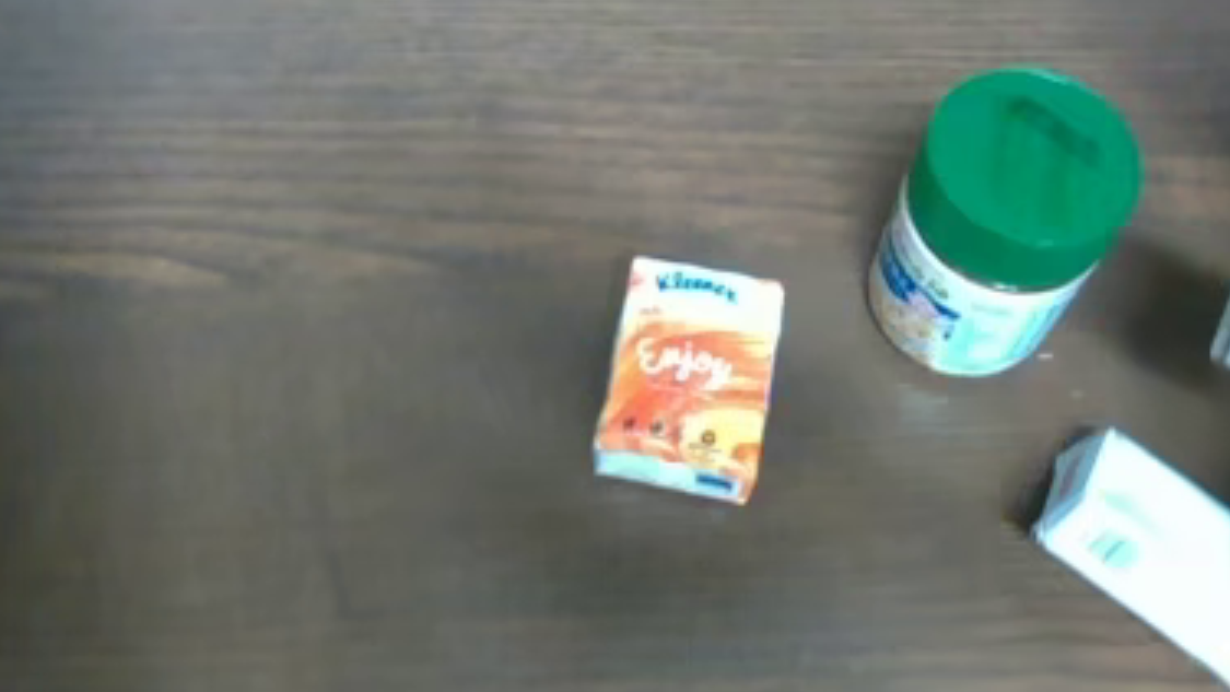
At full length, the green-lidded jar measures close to 9.7 cm.
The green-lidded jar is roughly 6.0 cm across.
